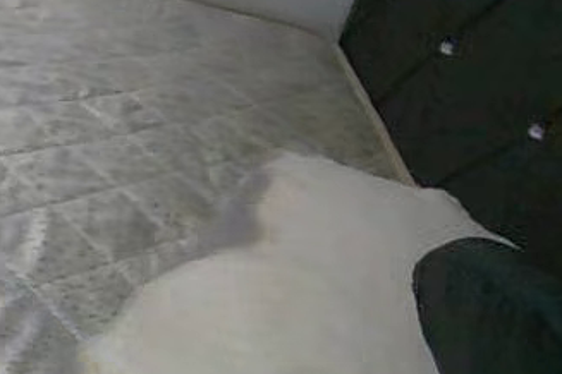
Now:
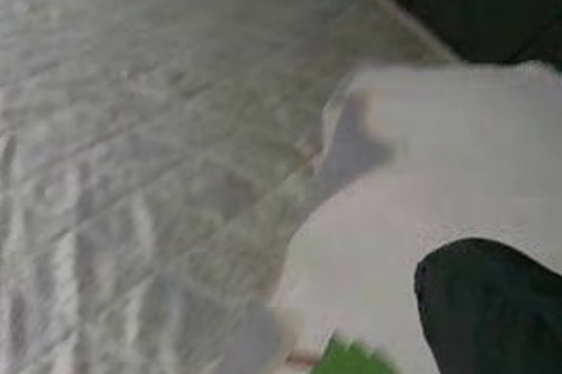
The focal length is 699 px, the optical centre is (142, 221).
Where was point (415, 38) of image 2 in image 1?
[375, 137]
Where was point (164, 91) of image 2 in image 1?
[113, 118]
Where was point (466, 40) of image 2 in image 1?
[412, 152]
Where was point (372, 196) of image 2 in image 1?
[218, 274]
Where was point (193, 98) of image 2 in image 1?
[136, 133]
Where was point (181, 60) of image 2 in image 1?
[141, 93]
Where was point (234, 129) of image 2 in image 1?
[162, 173]
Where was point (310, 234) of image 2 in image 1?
[151, 293]
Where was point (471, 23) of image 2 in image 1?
[423, 135]
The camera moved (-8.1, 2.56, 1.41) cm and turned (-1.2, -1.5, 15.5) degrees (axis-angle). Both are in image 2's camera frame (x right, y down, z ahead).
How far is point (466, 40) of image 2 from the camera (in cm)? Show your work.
In image 1: (412, 152)
Lens distortion: small
Corrected for the turn = (412, 152) rotated by (1.2, 1.5, -15.5) degrees = (403, 63)
Disparity in x = 403 - 466 = -63 px
Pixels from centre = 403 - 142 = 261 px
Depth = (focal length * move right - pixels from centre * move ahead) / disparity = (699 * (-8.1) - 261 * 1.41) / (-63) = (-5661.9 - 368.01) / (-63) = -6029.91 / (-63) = 95.7 cm
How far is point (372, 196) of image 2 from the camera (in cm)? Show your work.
In image 1: (218, 274)
Lens distortion: small
Corrected for the turn = (218, 274) rotated by (1.2, 1.5, -15.5) degrees = (246, 235)
Disparity in x = 246 - 372 = -126 px
Pixels from centre = 246 - 142 = 104 px
Depth = (focal length * move right - pixels from centre * move ahead) / disparity = (699 * (-8.1) - 104 * 1.41) / (-126) = (-5661.9 - 146.64) / (-126) = -5808.54 / (-126) = 46.1 cm
